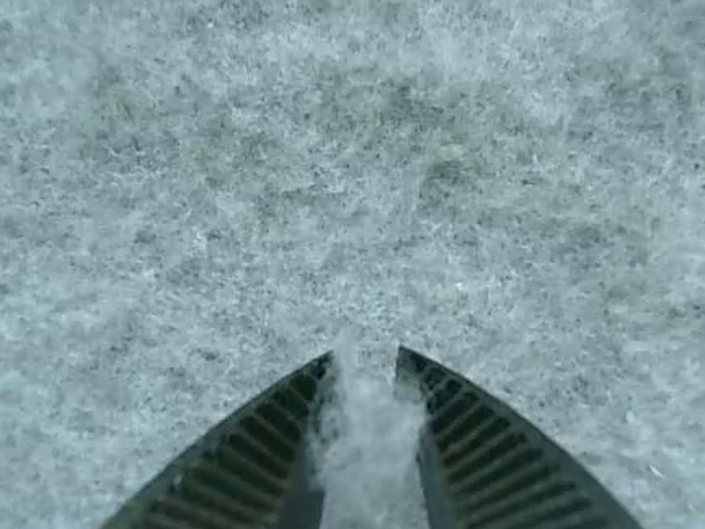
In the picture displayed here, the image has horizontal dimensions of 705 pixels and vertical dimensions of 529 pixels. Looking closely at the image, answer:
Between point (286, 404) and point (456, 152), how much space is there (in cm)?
5.5

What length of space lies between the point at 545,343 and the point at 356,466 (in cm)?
4.0

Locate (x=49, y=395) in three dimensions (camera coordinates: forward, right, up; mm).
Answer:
(140, -56, -24)

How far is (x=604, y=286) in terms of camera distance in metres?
0.131

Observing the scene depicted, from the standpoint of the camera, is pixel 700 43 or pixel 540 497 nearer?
pixel 540 497

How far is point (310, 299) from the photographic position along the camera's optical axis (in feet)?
0.445

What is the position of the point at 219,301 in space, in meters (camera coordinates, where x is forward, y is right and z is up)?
(0.137, -0.025, -0.007)

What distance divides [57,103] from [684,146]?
117 mm

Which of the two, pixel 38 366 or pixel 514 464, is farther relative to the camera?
pixel 38 366

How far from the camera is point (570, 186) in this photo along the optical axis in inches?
5.21

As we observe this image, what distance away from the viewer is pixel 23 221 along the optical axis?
0.142 meters

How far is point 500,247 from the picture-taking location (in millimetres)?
133

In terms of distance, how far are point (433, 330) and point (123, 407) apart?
59 mm

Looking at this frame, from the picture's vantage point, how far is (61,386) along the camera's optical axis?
14.0 cm

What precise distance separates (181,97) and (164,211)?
0.022 meters

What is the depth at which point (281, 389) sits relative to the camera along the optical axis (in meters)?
0.117

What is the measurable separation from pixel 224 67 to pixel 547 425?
0.291 feet

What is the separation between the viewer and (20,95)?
14.4 centimetres

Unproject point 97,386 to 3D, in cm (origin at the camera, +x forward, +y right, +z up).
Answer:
(13.9, -4.7, -2.2)

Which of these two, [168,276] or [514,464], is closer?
[514,464]

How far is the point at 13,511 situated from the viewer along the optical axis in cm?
13.9
